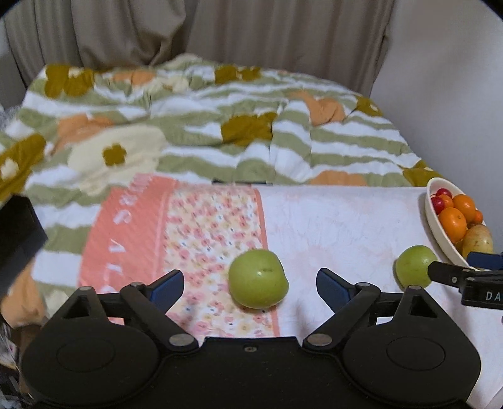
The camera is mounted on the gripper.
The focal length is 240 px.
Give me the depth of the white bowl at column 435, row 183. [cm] 33 centimeters.
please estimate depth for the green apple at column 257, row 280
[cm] 18 centimeters.
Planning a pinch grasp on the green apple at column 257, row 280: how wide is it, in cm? 5 centimeters.
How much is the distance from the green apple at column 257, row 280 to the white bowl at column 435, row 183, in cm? 38 centimeters.
